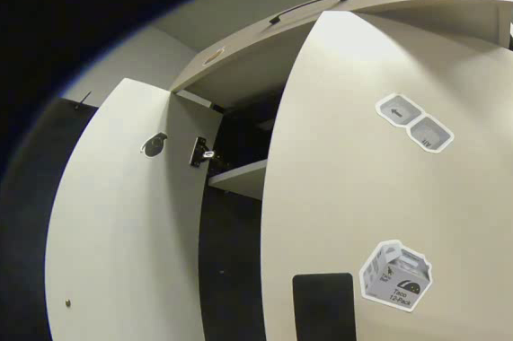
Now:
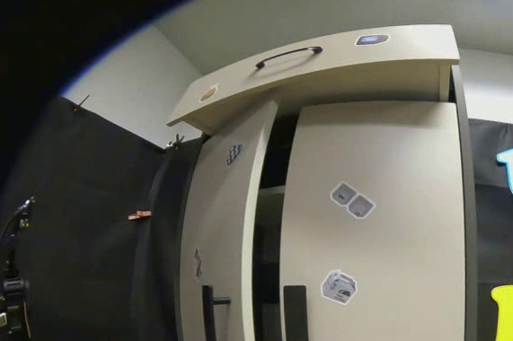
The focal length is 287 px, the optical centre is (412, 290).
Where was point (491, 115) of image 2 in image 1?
out of view
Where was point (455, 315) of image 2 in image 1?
out of view
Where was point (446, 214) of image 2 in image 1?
out of view
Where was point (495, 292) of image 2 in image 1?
out of view
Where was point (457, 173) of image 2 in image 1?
out of view
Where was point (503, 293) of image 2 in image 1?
out of view
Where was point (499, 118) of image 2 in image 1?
out of view
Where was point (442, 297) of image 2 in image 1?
out of view
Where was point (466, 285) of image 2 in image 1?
out of view
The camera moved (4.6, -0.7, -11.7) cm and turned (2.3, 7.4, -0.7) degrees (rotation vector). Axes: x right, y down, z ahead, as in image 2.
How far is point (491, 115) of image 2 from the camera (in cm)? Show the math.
Same point in image 1: out of view, so can't triangulate
Depth ≈ 107.7 cm
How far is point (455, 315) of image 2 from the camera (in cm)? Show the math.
Same point in image 1: out of view, so can't triangulate
Depth ≈ 38.8 cm
